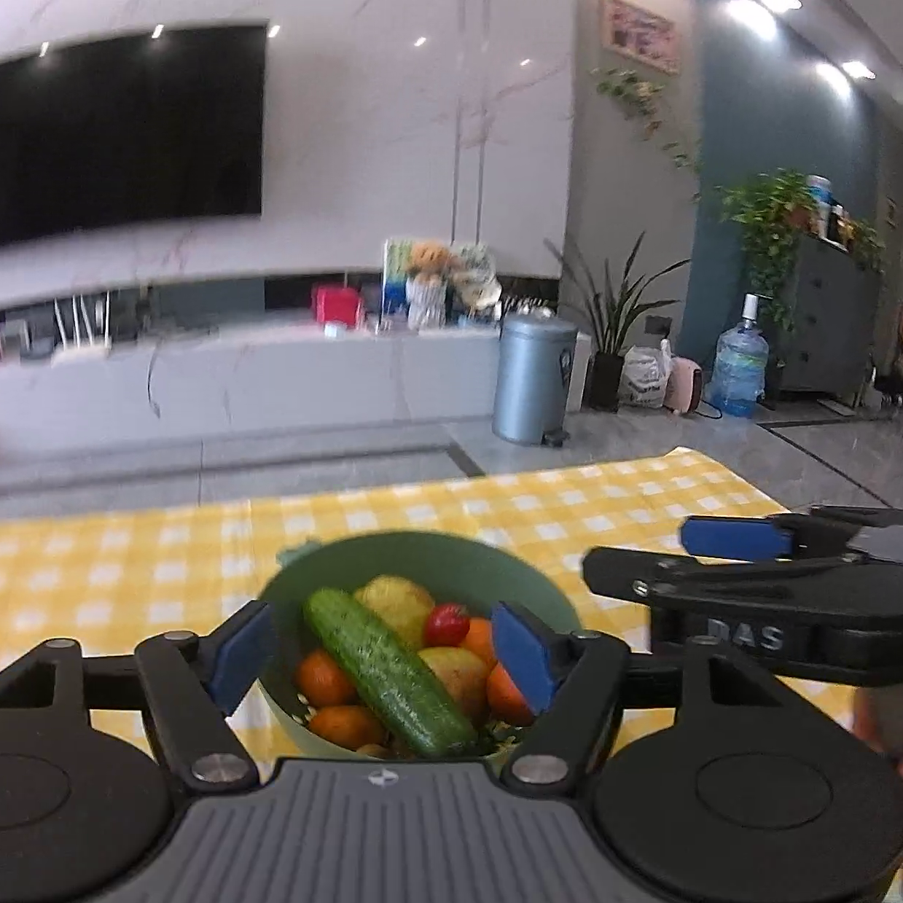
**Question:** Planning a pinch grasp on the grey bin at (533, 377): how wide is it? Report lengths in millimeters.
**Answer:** 242 mm

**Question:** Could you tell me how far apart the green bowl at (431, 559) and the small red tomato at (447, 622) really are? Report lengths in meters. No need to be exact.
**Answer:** 0.07 m

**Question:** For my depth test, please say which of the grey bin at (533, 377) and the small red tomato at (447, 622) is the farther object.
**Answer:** The grey bin

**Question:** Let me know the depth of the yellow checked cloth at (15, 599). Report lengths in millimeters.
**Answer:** 397 mm

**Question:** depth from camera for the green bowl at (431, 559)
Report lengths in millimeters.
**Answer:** 383 mm

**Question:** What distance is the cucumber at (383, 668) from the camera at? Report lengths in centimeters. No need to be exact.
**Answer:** 27 cm

